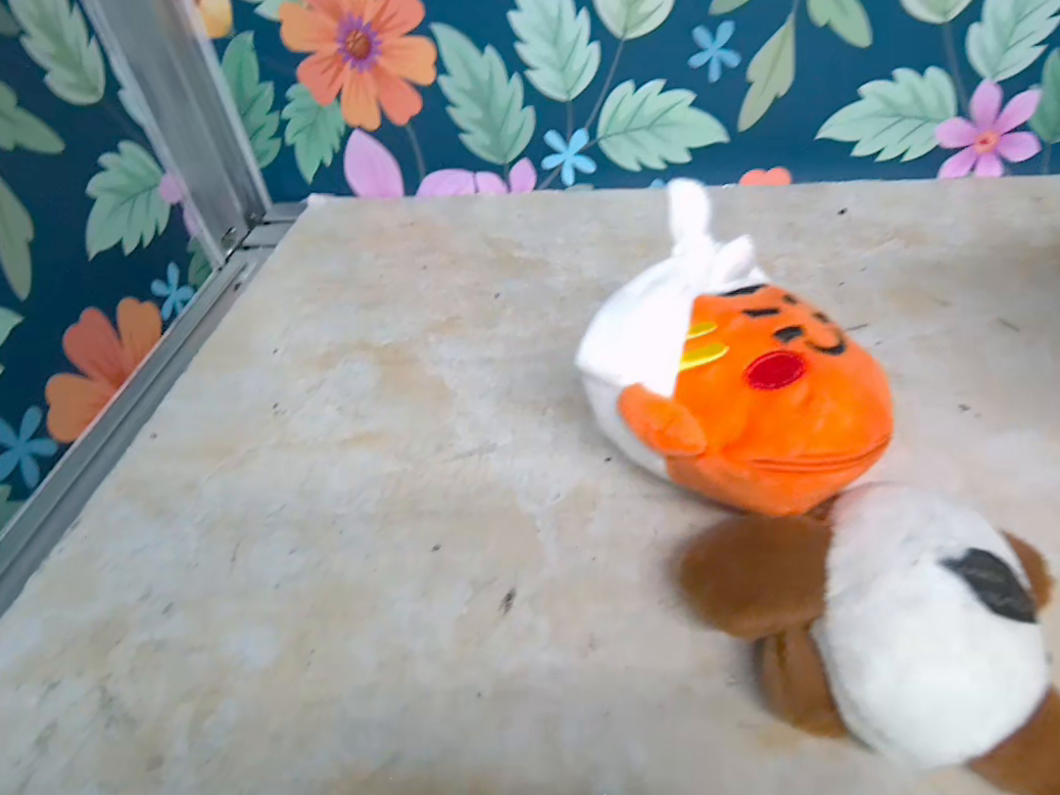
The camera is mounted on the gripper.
The real width of the brown-white plush at column 887, row 597 is roughly 67 mm.
When the brown-white plush at column 887, row 597 and the orange plush at column 737, row 392 are compared by distance to the camera, the closer is the brown-white plush.
A straight line from the brown-white plush at column 887, row 597 to the orange plush at column 737, row 392 would be 67 mm long.
